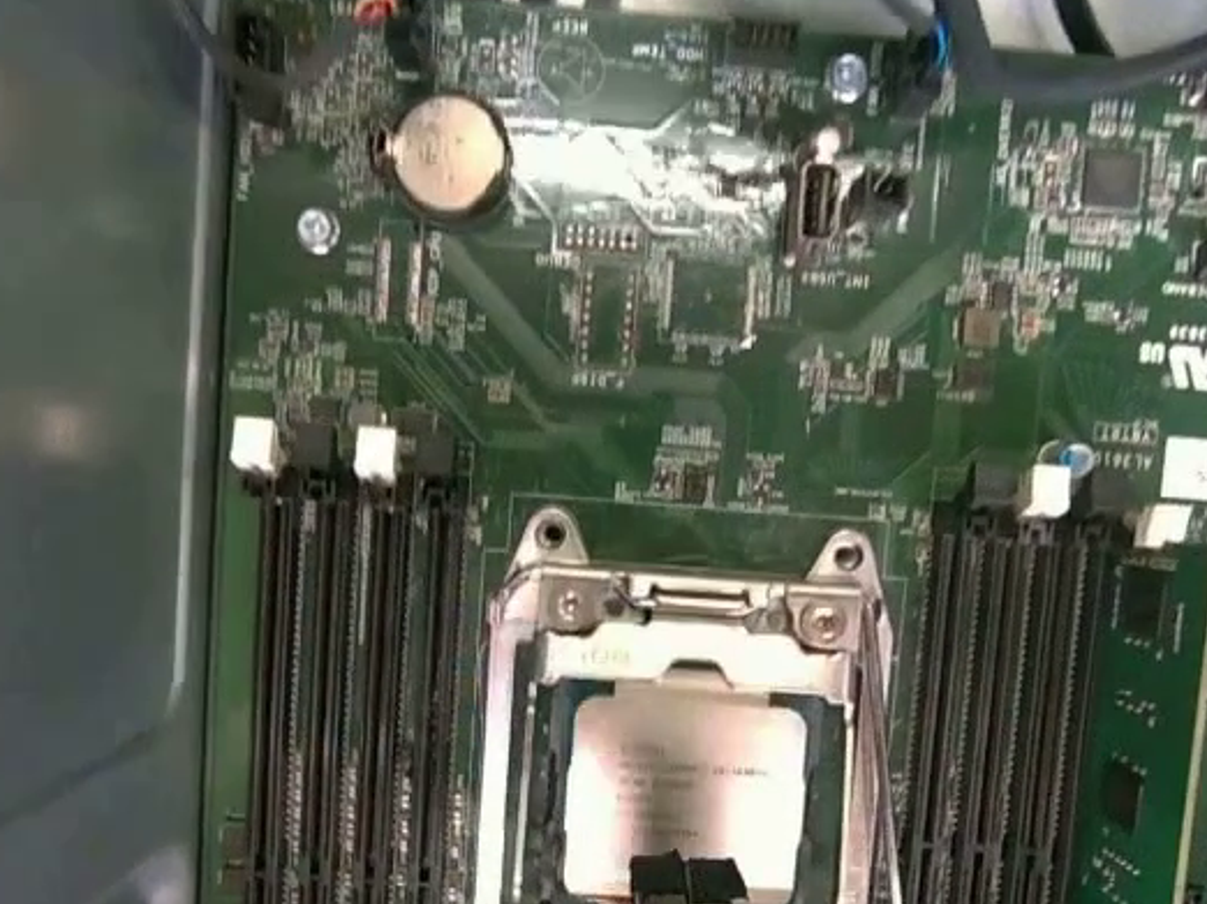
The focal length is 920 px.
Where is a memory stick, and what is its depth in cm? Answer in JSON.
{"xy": [1134, 789], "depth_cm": 15.8}
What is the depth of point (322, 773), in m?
0.173
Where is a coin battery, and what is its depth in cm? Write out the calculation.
Pixel: (447, 156)
Edges: (403, 109), (498, 204)
Size in pixels = sqrt((498 - 403)**2 + (204 - 109)**2) = 134 px
Actual size ~ 2.3 cm
Depth = focal length * actual size / size in pixels = 920 * 2.3 / 134 = 15.8 cm
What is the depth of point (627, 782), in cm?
16.9
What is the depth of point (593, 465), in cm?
17.3
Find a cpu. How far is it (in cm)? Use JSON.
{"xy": [690, 780], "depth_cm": 16.9}
